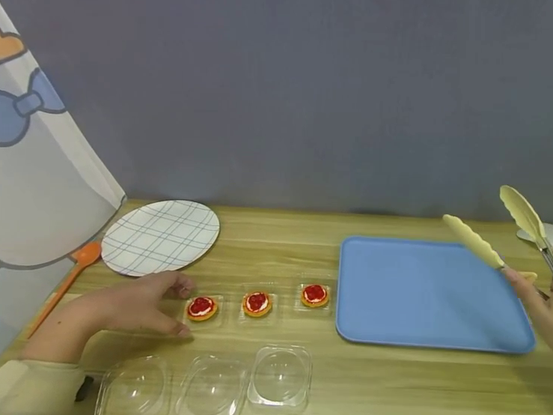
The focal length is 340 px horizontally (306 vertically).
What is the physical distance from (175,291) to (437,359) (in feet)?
1.332

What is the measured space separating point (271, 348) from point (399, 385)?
18.1cm

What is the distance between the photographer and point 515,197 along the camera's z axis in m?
0.419

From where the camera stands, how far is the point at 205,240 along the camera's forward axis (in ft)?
2.179

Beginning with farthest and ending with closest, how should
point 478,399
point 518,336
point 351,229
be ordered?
point 351,229 → point 518,336 → point 478,399

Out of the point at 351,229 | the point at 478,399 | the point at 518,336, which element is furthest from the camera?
the point at 351,229

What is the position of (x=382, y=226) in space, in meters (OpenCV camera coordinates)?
(0.220, 0.046, 0.677)

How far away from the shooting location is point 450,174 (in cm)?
75.3

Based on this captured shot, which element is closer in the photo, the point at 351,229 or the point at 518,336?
the point at 518,336

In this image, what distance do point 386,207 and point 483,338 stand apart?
0.343m

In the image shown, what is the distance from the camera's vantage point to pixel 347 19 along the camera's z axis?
72.1 centimetres

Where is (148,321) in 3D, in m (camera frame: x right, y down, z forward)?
(-0.157, 0.158, 0.476)

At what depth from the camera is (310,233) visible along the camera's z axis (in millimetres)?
676

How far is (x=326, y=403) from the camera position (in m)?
0.444

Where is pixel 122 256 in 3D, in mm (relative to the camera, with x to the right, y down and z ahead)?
(-260, 93, 651)

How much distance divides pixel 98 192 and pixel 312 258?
41.1 centimetres

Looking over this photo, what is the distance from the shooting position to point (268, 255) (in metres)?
0.636

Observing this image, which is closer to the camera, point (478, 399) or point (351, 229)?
point (478, 399)

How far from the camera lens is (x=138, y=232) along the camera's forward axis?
0.694m

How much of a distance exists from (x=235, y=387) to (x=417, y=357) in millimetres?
248

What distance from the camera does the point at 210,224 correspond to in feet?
2.282

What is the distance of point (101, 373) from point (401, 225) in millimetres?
547

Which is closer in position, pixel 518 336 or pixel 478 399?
pixel 478 399
